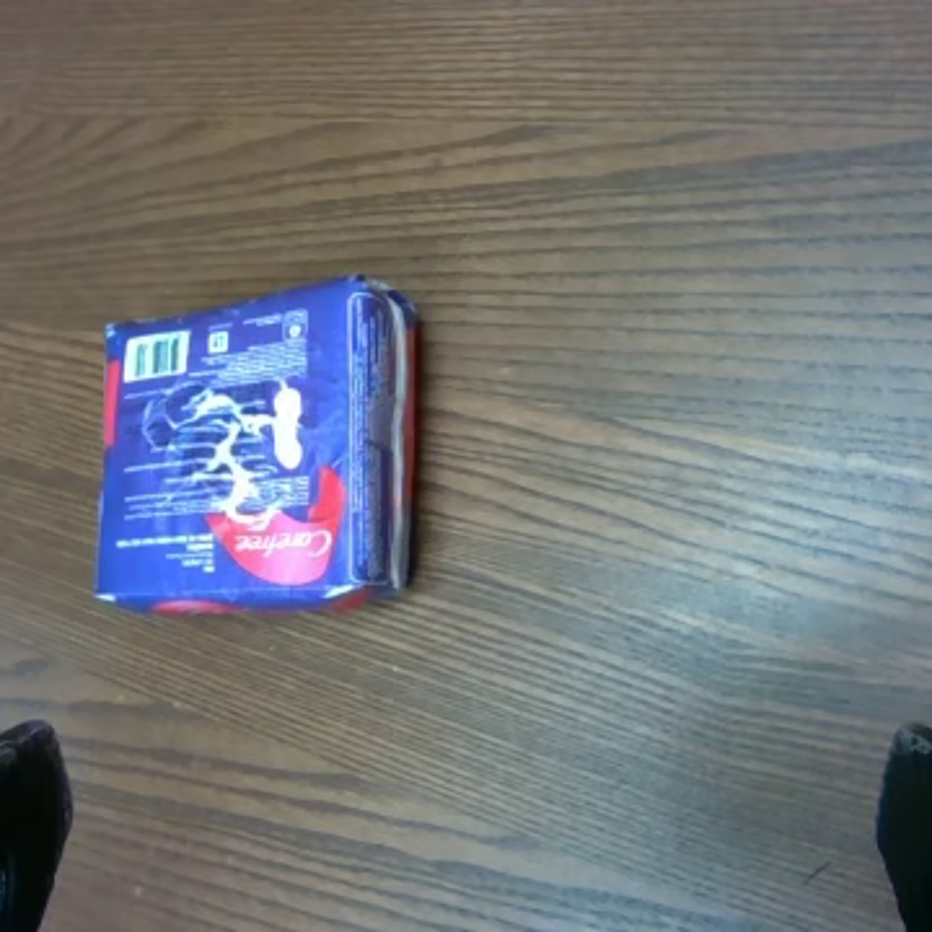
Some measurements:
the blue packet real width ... 128 mm.
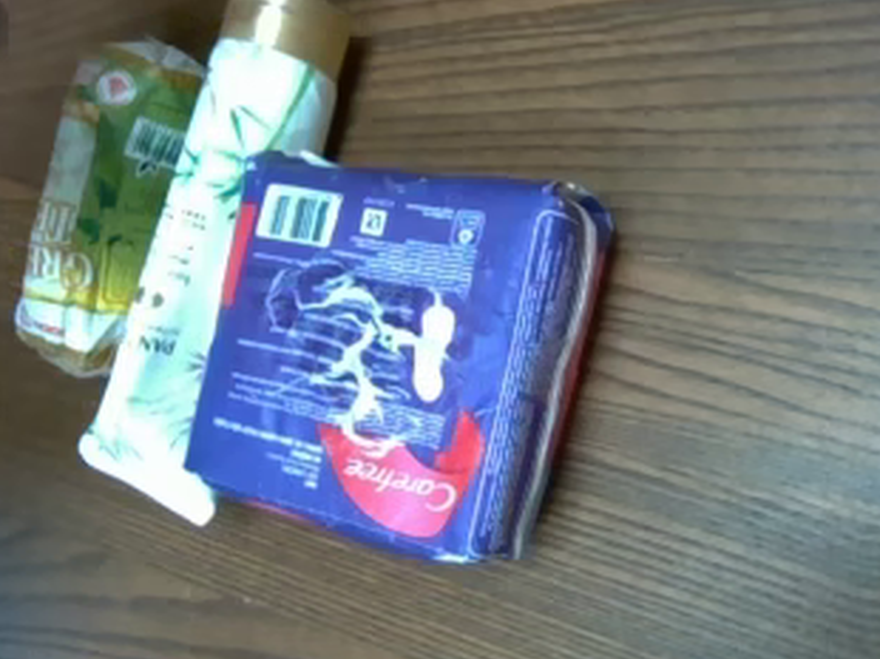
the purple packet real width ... 125 mm.
